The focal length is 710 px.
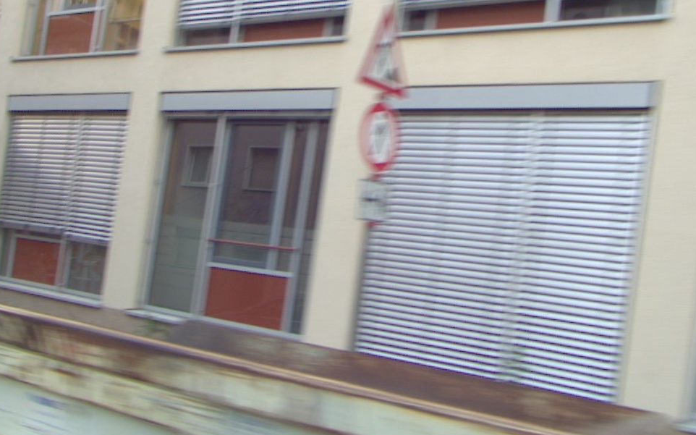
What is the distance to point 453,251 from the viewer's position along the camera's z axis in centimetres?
682

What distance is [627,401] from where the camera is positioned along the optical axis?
580cm

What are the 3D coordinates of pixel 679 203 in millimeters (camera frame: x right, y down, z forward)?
(2683, -99, 5875)

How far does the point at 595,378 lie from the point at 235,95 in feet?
16.2

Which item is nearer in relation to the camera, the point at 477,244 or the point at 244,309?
the point at 477,244

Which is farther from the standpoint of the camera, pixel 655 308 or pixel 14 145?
pixel 14 145

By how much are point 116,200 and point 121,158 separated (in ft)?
1.76

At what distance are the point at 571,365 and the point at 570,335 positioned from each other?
9.7 inches

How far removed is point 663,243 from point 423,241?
213 cm

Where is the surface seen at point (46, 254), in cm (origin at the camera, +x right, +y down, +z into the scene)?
(-428, 50, 1001)

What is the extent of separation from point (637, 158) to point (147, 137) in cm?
577

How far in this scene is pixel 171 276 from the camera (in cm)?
2451

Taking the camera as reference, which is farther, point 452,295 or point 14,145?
point 14,145

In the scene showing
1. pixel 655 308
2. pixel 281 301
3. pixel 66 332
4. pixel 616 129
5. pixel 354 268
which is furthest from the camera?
pixel 66 332

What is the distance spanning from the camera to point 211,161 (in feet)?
33.1

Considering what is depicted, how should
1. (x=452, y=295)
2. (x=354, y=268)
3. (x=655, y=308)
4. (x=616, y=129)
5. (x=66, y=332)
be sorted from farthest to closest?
(x=66, y=332)
(x=354, y=268)
(x=452, y=295)
(x=616, y=129)
(x=655, y=308)

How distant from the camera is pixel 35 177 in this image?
1014 centimetres

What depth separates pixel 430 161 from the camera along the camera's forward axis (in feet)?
23.2

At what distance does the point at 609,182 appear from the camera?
6.21 meters

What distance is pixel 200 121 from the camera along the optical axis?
8597 millimetres

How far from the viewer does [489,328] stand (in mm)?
6531

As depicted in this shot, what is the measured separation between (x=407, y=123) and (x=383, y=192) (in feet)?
4.42

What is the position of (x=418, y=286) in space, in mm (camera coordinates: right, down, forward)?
(680, 656, 6937)
